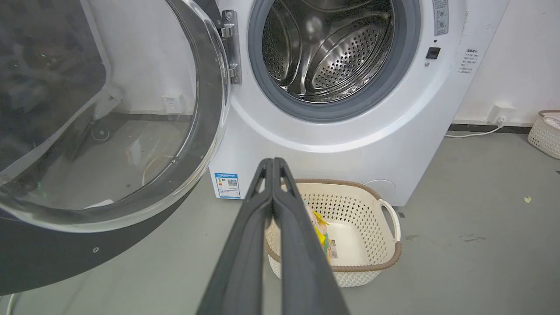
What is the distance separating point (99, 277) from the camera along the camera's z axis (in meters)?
0.529

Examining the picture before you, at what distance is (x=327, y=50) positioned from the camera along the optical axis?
29.91 inches

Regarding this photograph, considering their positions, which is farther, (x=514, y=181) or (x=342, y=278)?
(x=514, y=181)

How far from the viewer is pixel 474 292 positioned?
0.496 m

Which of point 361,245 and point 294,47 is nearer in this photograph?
point 361,245

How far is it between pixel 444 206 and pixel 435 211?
0.046m

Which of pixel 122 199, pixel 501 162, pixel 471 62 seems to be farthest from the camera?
pixel 501 162

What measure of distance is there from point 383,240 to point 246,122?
1.404ft

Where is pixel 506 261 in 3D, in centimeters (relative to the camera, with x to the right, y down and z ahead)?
(63.5, 30.7, 54.9)

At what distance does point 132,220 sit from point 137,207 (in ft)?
0.054

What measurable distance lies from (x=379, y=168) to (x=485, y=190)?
21.39 inches

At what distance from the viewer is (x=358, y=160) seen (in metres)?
0.568

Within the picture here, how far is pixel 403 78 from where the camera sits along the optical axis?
0.458 meters

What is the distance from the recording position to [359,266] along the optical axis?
0.410 meters

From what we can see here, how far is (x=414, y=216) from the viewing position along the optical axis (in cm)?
68.2

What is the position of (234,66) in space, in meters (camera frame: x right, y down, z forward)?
(-0.092, -0.179, 0.447)

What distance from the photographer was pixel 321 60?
2.571ft

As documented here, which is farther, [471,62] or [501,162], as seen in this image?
[501,162]

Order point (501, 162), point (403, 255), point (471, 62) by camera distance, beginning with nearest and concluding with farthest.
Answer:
point (471, 62) → point (403, 255) → point (501, 162)

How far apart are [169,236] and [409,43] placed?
77.2 cm

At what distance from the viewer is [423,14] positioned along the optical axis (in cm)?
38.2

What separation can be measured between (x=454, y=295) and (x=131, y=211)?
0.710 meters

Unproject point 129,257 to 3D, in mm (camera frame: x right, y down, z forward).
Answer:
(-408, 290, 574)
